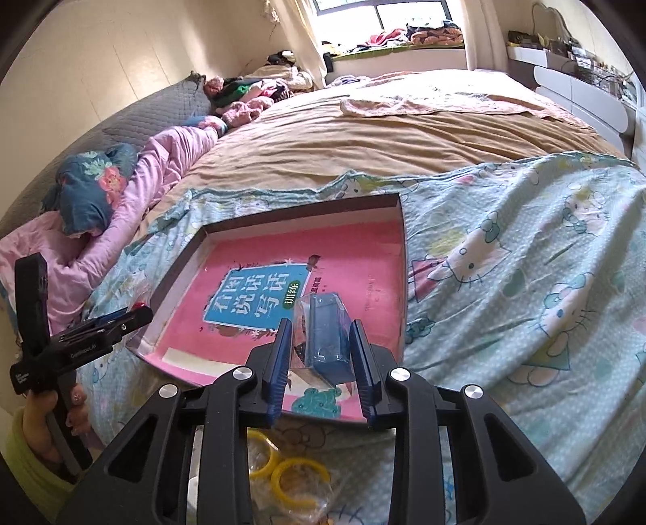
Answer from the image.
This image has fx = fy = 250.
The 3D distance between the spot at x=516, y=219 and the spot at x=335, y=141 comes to 44 centimetres.
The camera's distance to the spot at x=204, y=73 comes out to 166 centimetres.
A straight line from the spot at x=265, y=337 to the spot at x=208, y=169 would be 76 centimetres long.
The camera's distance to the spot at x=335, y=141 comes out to 52 centimetres.
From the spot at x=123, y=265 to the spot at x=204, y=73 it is 231 centimetres.
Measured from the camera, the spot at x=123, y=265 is 47 centimetres away.
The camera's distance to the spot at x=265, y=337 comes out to 22 centimetres.
